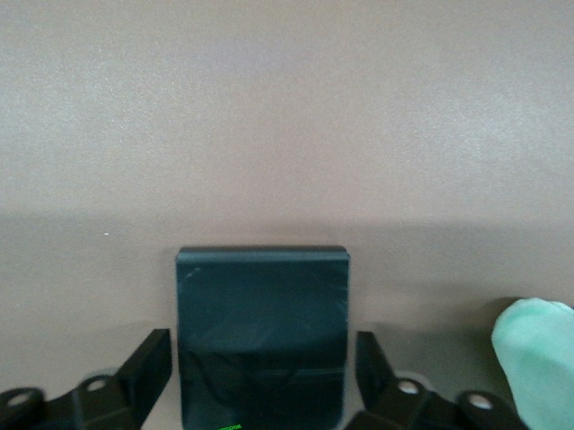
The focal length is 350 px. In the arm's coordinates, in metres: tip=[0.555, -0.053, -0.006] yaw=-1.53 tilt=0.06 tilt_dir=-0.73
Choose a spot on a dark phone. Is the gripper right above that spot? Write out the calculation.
Dark phone: pixel (263, 305)
Going straight down, the gripper lands at: (266, 342)
Error right in the image: about 0.000 m
Error up in the image: about 0.027 m
Image right, in the arm's axes = (cos(yaw), sin(yaw)) = (cos(-1.53), sin(-1.53)) = (0.041, -0.999)
Image up, in the arm's axes = (-sin(yaw), cos(yaw)) = (0.999, 0.041)
Move = error right * image right + error up * image up = 0.000 * (0.041, -0.999) + 0.027 * (0.999, 0.041) = (0.027, 0.001) m
New position = tip + move = (0.555, -0.053) + (0.027, 0.001) = (0.582, -0.052) m
Length of the move = sqrt(0.027^2 + 0.001^2) = 0.027 m
Lined up (within 0.02 m)? 0.027 >= 0.02, so no
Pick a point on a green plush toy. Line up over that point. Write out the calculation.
Green plush toy: pixel (536, 359)
Going straight down, the gripper lands at: (266, 342)
Error right in the image: about 0.109 m
Error up in the image: about 0.003 m
Image right, in the arm's axes = (cos(yaw), sin(yaw)) = (cos(-1.53), sin(-1.53)) = (0.041, -0.999)
Image up, in the arm's axes = (-sin(yaw), cos(yaw)) = (0.999, 0.041)
Move = error right * image right + error up * image up = 0.109 * (0.041, -0.999) + 0.003 * (0.999, 0.041) = (0.007, -0.109) m
New position = tip + move = (0.555, -0.053) + (0.007, -0.109) = (0.562, -0.162) m
Length of the move = sqrt(0.007^2 + (-0.109)^2) = 0.109 m
Lined up before moving (within 0.02 m)? 0.109 >= 0.02, so no
